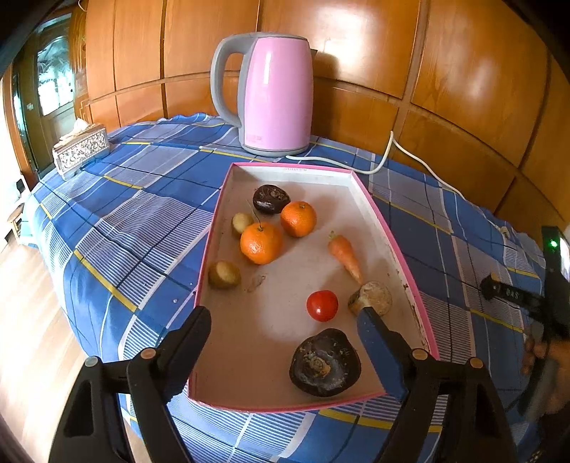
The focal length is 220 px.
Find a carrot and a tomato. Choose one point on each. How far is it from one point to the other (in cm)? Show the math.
Carrot: pixel (339, 246), depth ≈ 21.3 cm
Tomato: pixel (321, 302), depth ≈ 16.2 cm
Gap in the image plane ≈ 5.1 cm
Depth gap = 21.3 - 16.2 = 5.1 cm
Distance = √(gap in the image plane² + depth gap²) = √(5.1² + 5.1²) = 7.2 cm
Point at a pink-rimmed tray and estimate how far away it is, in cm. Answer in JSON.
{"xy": [260, 325], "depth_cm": 16.8}
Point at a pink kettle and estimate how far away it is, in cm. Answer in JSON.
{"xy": [274, 116], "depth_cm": 32.6}
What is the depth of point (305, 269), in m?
0.211
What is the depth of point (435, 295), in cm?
20.8
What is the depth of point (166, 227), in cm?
23.7
